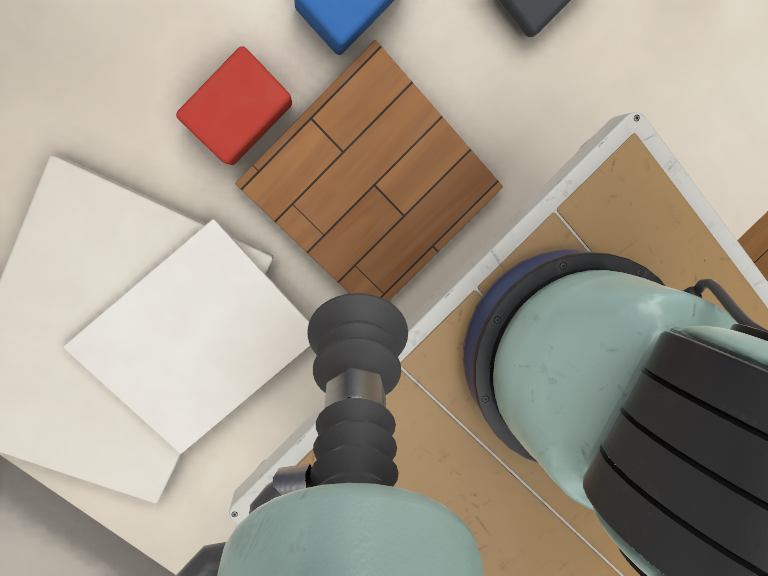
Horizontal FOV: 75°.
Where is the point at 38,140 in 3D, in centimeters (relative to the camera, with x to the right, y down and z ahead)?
(-36.8, -15.7, 53.3)

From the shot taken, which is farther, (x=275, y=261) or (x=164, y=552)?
(x=164, y=552)

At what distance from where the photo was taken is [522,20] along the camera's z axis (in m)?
0.550

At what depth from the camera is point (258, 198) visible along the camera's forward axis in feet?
1.829

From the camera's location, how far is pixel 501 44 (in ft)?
1.905

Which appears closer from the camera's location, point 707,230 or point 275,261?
point 707,230

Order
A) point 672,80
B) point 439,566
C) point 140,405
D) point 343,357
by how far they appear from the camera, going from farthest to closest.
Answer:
1. point 672,80
2. point 140,405
3. point 343,357
4. point 439,566

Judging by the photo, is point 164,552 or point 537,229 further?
point 164,552

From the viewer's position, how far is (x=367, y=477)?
8.3 centimetres

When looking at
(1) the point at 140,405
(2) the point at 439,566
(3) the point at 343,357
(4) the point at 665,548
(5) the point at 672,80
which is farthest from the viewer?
(5) the point at 672,80

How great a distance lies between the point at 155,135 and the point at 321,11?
0.223 meters

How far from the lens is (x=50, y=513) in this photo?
0.635 m

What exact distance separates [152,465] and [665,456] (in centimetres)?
57.2

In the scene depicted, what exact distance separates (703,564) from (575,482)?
0.110m

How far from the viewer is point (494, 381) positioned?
0.366 m

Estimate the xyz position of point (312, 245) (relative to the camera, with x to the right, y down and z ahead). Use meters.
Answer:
(-0.082, -0.049, 0.576)

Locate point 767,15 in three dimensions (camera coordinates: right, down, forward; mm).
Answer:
(475, -337, 619)

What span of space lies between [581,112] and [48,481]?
0.790m

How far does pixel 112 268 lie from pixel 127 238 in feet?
0.124

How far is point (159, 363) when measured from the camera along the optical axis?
56.9 centimetres

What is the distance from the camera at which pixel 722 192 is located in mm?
658

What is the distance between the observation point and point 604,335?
302 mm

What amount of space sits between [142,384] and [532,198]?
1.531ft
